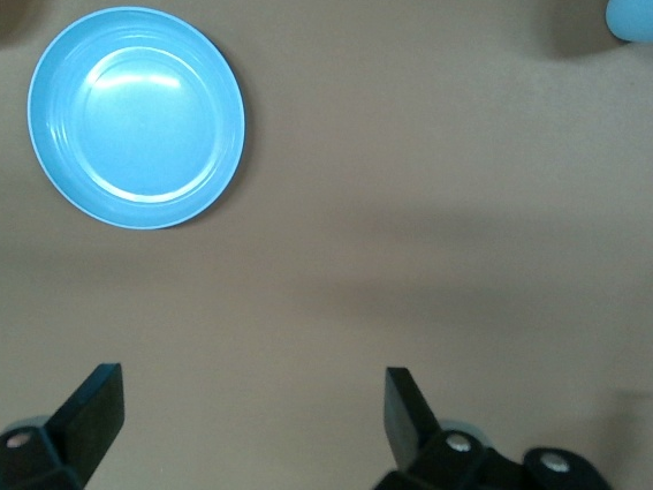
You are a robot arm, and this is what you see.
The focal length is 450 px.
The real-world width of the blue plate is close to 202 mm.
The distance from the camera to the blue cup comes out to 367 mm.
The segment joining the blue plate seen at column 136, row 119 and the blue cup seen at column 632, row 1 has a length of 442 mm.
